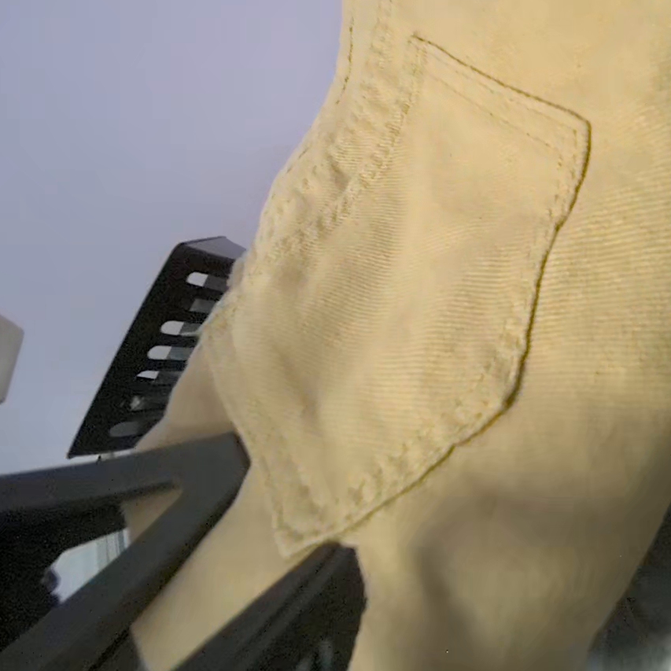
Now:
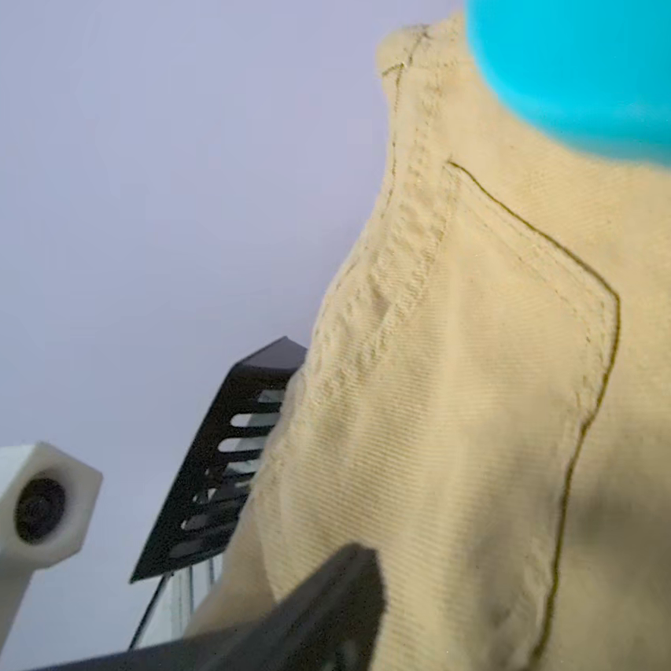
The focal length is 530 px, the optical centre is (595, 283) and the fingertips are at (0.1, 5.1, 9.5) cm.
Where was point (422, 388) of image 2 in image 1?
[386, 242]
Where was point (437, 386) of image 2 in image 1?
[401, 239]
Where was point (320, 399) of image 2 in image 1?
[278, 252]
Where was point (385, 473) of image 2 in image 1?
[347, 311]
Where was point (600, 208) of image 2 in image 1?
[571, 55]
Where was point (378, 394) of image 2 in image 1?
[340, 248]
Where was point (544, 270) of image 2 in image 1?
[515, 119]
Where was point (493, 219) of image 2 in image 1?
[463, 82]
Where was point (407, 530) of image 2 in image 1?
[369, 353]
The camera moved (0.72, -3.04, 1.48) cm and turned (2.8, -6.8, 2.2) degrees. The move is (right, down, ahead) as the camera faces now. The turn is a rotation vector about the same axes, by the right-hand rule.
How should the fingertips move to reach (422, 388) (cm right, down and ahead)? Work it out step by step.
In image 1: (386, 242)
Lens distortion: small, but non-square pixels can throw off triangulation
Estimated depth ≈ 15.0 cm
Right of the camera ≈ -4.9 cm
Down from the camera ≈ 2.8 cm
Offset = (right, down, depth) - fingertips = (-4.9, 2.8, 15.0) - (0.1, 5.1, 9.5) = (-5.0, -2.3, 5.5) cm
Is that point where the fingertips would close? no
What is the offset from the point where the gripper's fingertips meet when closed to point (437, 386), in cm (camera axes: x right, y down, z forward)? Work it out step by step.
In image 1: (401, 239)
Lens distortion: small, but non-square pixels can throw off triangulation
Estimated depth ≈ 14.6 cm
Right of the camera = (x - centre x) * depth / focal length = (437 - 595) * 14.6 / 530 = -4.4 cm
Down from the camera = (y - centre y) * depth / focal length = (386 - 283) * 14.6 / 530 = 2.8 cm
Offset = (right, down, depth) - fingertips = (-4.4, 2.8, 14.6) - (0.1, 5.1, 9.5) = (-4.5, -2.3, 5.1) cm
Is that point where the fingertips would close? no
